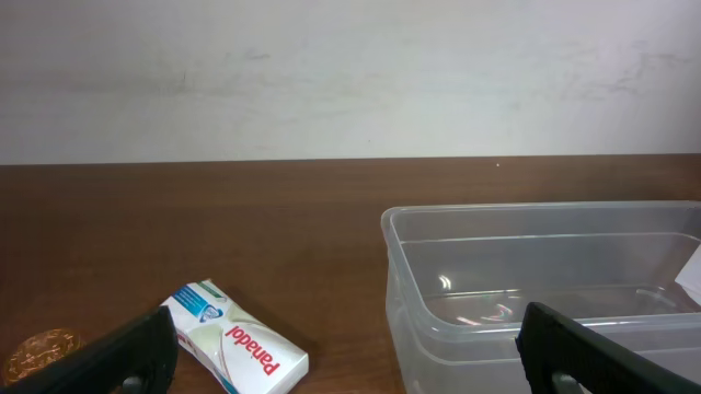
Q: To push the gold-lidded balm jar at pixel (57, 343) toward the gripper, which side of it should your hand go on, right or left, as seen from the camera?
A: Left.
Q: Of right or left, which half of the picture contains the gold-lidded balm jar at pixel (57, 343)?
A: Left.
